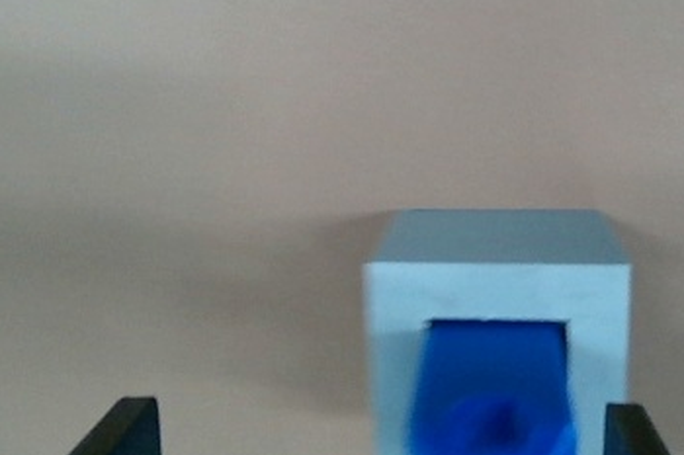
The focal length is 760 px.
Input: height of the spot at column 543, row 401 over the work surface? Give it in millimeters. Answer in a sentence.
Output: The spot at column 543, row 401 is 125 millimeters above the work surface.
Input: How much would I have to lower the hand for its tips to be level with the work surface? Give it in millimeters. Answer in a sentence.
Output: The fingertips are 186 millimeters off the work surface.
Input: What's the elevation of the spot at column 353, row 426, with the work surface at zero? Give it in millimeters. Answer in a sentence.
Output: Relative to the work surface, the height of the spot at column 353, row 426 is 0 millimeters.
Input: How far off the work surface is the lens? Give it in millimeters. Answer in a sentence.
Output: The camera is 330 millimeters above the work surface.
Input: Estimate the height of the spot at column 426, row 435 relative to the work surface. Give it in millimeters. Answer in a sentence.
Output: The spot at column 426, row 435 is 135 millimeters above the work surface.
